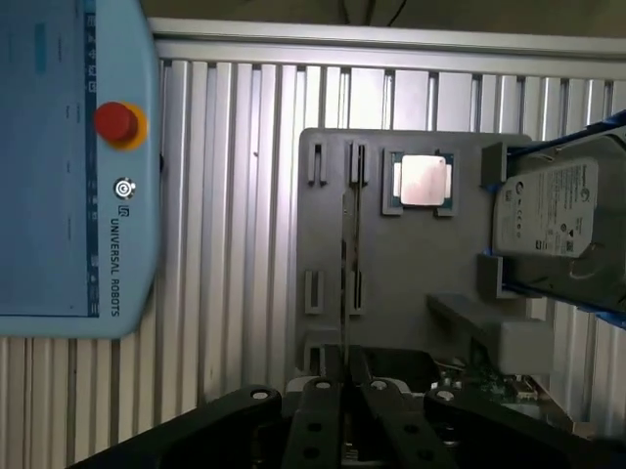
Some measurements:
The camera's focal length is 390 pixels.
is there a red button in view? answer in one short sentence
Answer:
yes, there's a red button on the blue pendant.
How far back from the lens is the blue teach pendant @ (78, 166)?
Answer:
I'd estimate 0.309 m.
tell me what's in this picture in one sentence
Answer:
a robot gripper is over a grey holder with computer parts on a ridged metal table, with a light blue control pendant off to the left.
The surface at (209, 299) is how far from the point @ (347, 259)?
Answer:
Just about 0.131 m.
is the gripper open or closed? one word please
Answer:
closed
